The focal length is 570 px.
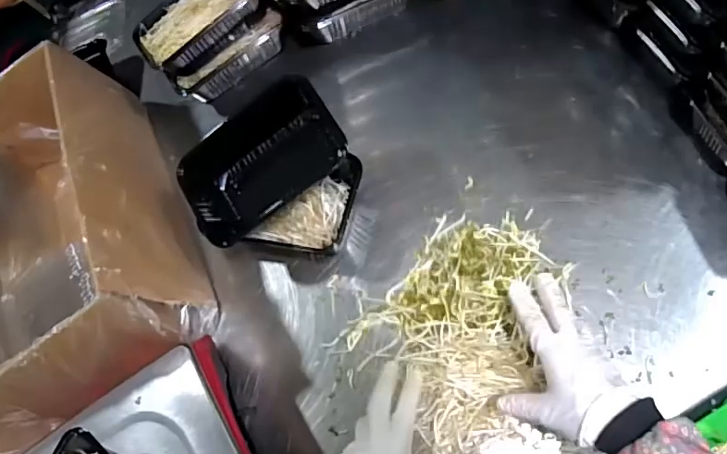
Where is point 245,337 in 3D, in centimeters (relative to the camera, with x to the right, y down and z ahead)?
(-18.2, 16.4, 84.8)

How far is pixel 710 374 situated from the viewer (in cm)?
52.4

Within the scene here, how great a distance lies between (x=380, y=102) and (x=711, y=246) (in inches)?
18.27

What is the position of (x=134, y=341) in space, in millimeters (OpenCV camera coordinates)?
(-235, 108, 541)

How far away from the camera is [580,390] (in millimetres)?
425

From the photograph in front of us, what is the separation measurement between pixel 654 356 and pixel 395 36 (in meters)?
0.570

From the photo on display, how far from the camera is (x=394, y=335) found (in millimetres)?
609

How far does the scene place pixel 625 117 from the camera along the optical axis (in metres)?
0.673

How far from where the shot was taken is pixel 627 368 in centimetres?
54.9

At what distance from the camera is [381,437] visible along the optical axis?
0.491 meters

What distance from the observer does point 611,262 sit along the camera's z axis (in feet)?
1.977

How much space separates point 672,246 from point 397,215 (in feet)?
1.076

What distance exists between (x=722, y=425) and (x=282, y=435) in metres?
0.470

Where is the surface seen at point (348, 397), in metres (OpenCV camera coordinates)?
(-0.017, 0.182, 0.593)

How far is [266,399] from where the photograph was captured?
62.3cm

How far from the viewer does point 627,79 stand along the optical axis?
0.691m
